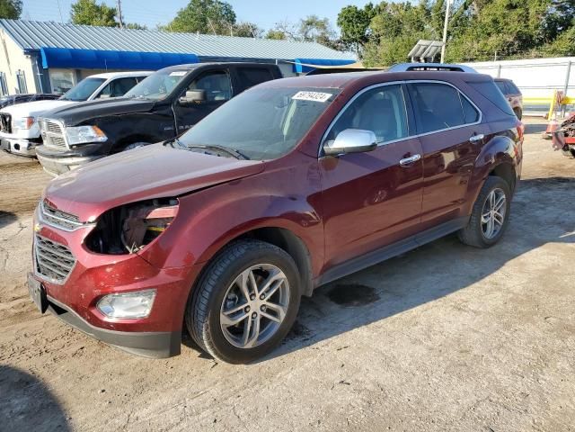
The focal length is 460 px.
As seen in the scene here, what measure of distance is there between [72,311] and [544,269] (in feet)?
13.7

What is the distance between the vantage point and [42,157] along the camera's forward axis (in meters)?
6.80

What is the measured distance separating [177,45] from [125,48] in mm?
3775

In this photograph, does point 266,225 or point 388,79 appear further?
point 388,79

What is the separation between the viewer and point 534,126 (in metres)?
18.0

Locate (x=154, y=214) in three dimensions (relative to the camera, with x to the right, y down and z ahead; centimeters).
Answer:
(-77, -1, 268)

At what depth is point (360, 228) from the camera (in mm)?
3574

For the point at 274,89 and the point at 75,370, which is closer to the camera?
the point at 75,370

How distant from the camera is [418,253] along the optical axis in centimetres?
497

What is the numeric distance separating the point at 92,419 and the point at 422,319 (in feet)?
7.84

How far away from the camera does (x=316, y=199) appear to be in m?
3.23

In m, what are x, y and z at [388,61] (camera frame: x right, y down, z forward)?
(9.44, -14.39, 43.00)

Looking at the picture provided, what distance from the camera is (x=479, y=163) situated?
181 inches

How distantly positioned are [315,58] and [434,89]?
32.2 meters

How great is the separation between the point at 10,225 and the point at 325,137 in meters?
4.89

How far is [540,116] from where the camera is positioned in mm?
22125

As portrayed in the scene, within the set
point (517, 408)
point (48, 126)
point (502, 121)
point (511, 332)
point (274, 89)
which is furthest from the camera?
point (48, 126)

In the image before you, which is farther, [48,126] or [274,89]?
[48,126]

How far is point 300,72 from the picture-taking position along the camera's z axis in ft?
95.9

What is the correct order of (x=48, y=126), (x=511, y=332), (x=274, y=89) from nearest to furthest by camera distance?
(x=511, y=332), (x=274, y=89), (x=48, y=126)

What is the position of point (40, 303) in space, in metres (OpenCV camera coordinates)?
(-1.56, 0.55, 2.91)

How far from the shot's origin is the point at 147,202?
8.98 ft

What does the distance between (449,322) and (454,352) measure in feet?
1.36
